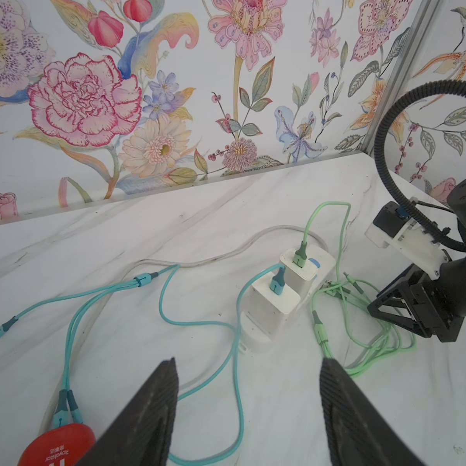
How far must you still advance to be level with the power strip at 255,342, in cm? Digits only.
15.8
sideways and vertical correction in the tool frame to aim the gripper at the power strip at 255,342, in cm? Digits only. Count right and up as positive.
[0.6, -16.8]
